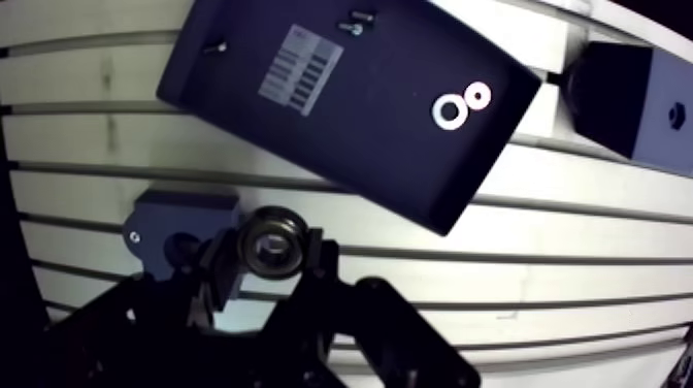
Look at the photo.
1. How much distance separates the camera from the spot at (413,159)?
10.4in.
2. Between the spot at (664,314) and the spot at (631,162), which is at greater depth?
The spot at (664,314).
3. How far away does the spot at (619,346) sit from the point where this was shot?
14.4in.
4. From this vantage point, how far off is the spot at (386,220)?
11.3in.
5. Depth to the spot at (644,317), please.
13.8in.
